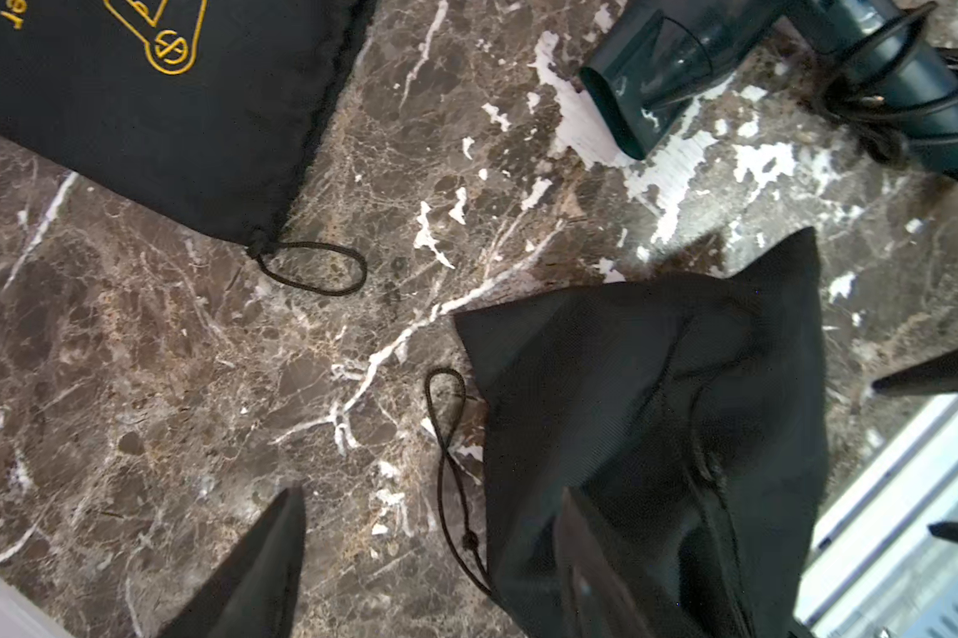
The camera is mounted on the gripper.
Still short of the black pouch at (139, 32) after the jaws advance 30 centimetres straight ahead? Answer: no
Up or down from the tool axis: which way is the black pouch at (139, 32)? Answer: You'd move up.
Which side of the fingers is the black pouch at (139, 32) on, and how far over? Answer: It comes to 0.171 metres left.
